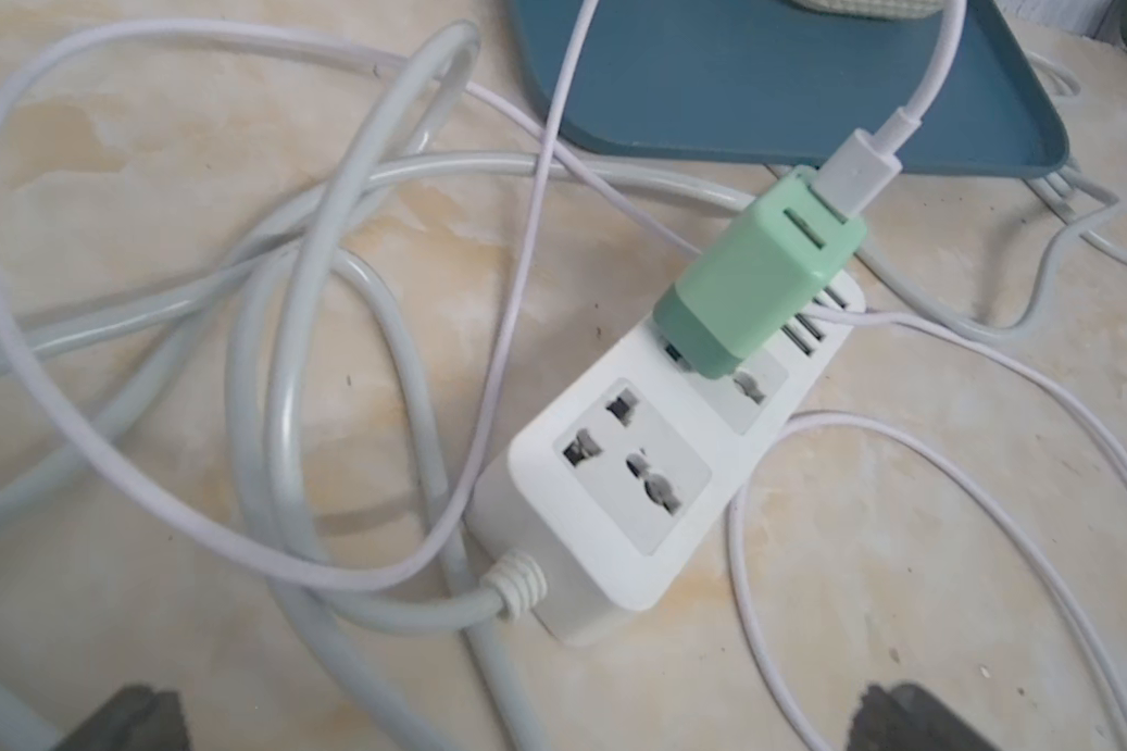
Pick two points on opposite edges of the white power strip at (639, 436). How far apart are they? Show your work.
True size ≈ 4.8 cm
Endpoints: (569, 385), (728, 502)
Size in the image = sqrt((728 - 569)^2 + (502 - 385)^2) = 197 px
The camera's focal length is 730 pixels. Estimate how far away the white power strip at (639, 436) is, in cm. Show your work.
Distance = focal length * true size / size in the image = 730 * 4.8 / 197 = 17.8 cm
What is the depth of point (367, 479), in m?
0.18
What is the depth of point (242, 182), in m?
0.22
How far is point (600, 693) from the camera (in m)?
0.18
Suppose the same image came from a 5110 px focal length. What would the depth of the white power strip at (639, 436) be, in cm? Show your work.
Distance = focal length * true size / size in the image = 5110 * 4.8 / 197 = 124.5 cm
